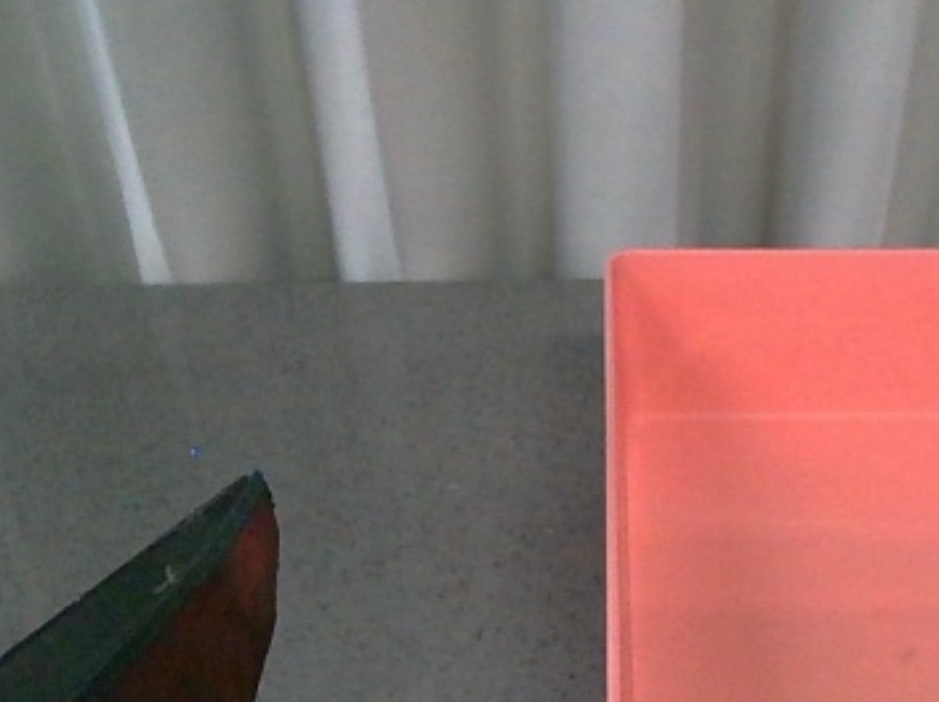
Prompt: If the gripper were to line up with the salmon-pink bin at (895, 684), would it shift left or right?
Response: My answer: right.

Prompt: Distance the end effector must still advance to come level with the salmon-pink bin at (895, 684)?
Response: 21.0 centimetres along the approach axis.

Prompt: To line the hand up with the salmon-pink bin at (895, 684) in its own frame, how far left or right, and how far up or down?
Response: You'd move 10.6 centimetres to the right and 28.7 centimetres down.

